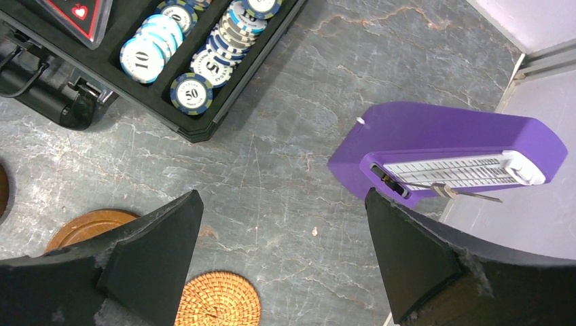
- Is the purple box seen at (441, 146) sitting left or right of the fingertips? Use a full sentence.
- Compared with the jaws, the purple box seen at (441, 146) is off to the right.
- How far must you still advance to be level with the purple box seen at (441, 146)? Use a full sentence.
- The approach depth from the fingertips to the purple box seen at (441, 146) is about 6.9 centimetres.
